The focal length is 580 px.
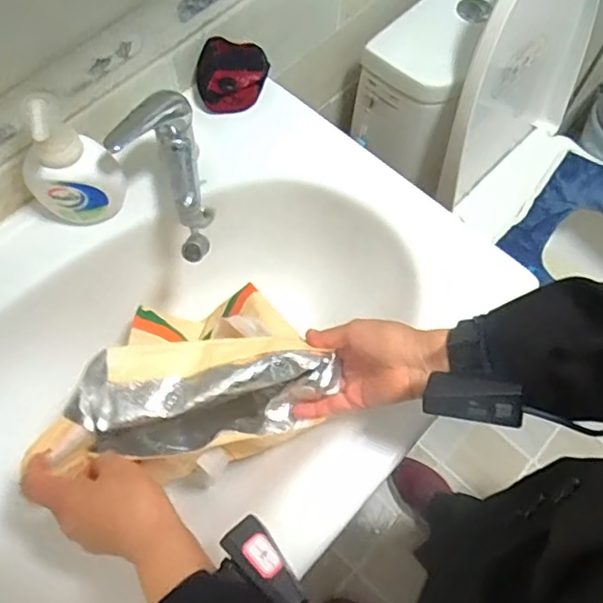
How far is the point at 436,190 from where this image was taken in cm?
105.2

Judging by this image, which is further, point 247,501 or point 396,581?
point 396,581

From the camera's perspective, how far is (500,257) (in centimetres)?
65.5

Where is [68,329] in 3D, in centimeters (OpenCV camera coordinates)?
(-28.0, 3.4, 70.1)

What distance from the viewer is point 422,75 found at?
2.928 ft

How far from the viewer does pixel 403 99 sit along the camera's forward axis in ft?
3.062

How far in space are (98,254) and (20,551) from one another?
33.0 centimetres

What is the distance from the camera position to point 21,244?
659mm

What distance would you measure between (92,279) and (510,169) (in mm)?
897

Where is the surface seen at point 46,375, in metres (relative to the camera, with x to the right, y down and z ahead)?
(-0.301, 0.087, 0.686)

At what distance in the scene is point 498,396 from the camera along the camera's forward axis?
421 millimetres

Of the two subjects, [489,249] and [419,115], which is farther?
[419,115]

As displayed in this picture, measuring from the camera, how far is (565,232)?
1333 millimetres

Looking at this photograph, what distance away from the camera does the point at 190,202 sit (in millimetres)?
587

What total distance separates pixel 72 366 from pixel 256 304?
25.5 cm

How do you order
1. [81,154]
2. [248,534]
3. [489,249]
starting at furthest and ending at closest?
[489,249], [81,154], [248,534]

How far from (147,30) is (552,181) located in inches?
34.38

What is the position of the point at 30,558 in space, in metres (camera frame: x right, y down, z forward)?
(-0.270, 0.256, 0.578)

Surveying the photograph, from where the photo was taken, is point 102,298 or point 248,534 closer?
point 248,534

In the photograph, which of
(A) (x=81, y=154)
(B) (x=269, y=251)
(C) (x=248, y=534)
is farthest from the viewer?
(B) (x=269, y=251)

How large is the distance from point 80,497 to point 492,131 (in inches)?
43.43

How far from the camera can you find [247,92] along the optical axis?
70.2cm

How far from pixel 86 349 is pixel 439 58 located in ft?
2.211
